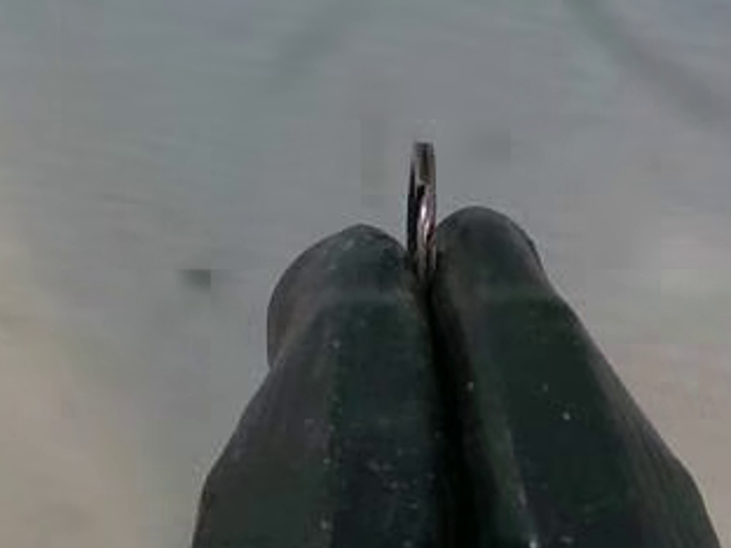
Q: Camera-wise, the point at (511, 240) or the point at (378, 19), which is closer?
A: point at (511, 240)
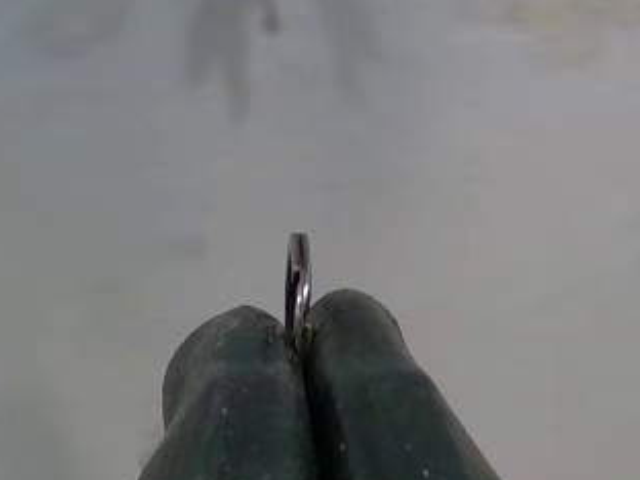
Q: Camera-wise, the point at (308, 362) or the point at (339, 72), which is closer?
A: point at (308, 362)
